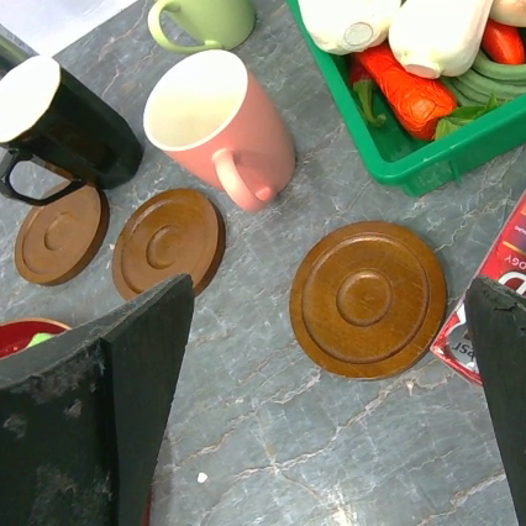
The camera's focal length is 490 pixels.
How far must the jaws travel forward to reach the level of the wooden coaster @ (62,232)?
22 centimetres
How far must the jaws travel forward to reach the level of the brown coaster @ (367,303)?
9 centimetres
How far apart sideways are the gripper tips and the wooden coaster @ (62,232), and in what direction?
left 26 centimetres
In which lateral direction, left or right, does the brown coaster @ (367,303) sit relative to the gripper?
right
